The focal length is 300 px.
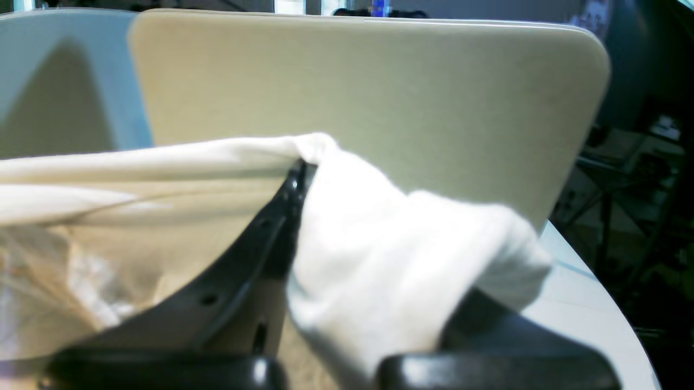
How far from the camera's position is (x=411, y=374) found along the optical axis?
39 millimetres

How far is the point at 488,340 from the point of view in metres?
0.05

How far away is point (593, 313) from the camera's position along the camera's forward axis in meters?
0.57

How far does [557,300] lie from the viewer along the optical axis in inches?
23.25

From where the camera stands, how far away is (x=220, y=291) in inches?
2.44

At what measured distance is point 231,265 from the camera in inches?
2.75

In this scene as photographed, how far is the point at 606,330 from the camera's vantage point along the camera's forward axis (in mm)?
533

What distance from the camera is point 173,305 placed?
0.189 feet

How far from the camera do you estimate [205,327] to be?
0.170ft
